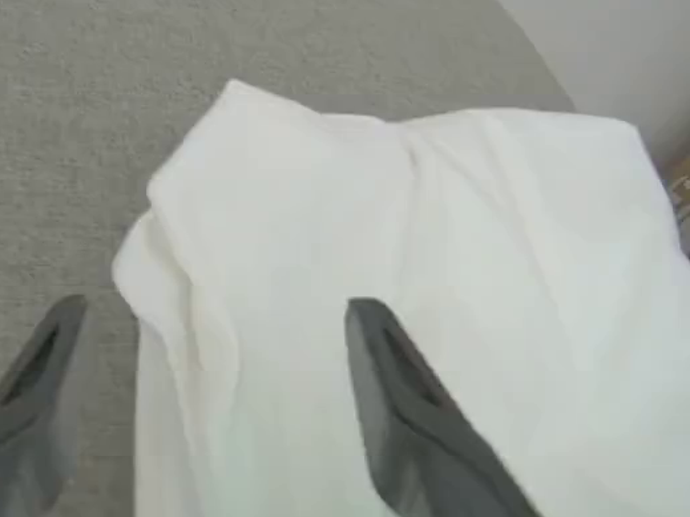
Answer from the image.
- Say which is nearer to the lens: the spot at pixel (x=688, y=201) or the spot at pixel (x=557, y=460). Return JSON.
- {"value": "spot at pixel (x=557, y=460)"}
- For the spot at pixel (x=537, y=157) and the spot at pixel (x=412, y=57), whose distance to the camera is larger? Return JSON.
- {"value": "spot at pixel (x=412, y=57)"}
- What's the length of the vector from the spot at pixel (x=557, y=460) to the spot at pixel (x=412, y=57), in inches? Return JSON.
- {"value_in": 8}
- In this photo, does the spot at pixel (x=120, y=402) lie less than 3 inches from the point the shot was taken from? Return JSON.
- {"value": false}
- Depth of the spot at pixel (x=4, y=324) from the viewer, in inches? Return JSON.
- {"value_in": 6}
- Range to the spot at pixel (x=376, y=285), in inches? Return JSON.
- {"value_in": 6}
